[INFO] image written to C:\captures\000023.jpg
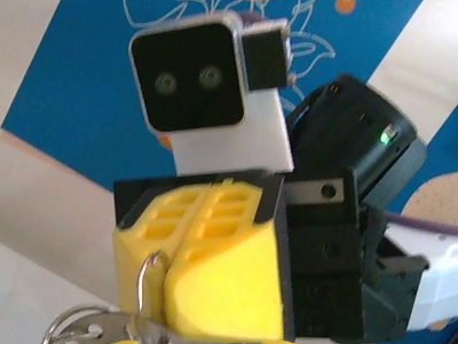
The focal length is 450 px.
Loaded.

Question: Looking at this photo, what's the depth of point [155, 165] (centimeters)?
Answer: 66.1 centimetres

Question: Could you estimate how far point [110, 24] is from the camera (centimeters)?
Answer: 61.7 centimetres

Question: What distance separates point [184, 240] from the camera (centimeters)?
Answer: 12.7 centimetres

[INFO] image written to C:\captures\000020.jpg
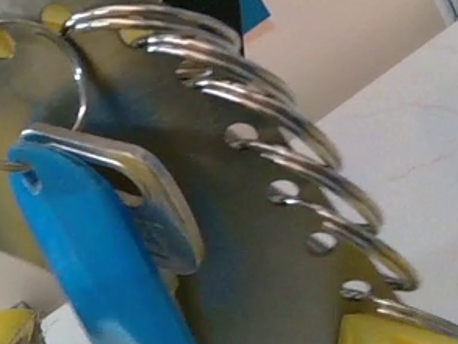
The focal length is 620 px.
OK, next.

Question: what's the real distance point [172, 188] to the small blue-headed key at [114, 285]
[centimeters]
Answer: 1.5 centimetres

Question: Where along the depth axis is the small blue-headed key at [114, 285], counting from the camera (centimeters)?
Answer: 8.1 centimetres

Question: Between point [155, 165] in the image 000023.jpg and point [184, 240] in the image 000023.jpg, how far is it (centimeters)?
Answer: 54.3 centimetres

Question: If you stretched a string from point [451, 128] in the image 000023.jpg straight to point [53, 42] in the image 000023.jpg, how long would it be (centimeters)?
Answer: 57.2 centimetres

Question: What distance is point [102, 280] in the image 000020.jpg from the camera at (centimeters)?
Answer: 8.1 centimetres

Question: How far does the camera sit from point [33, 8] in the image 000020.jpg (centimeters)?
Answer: 7.3 centimetres

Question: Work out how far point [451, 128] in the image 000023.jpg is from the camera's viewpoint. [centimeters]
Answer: 66.0 centimetres

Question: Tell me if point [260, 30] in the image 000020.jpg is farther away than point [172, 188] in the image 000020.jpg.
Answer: yes

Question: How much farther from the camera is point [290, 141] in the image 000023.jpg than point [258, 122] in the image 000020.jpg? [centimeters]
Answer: 18.4 centimetres

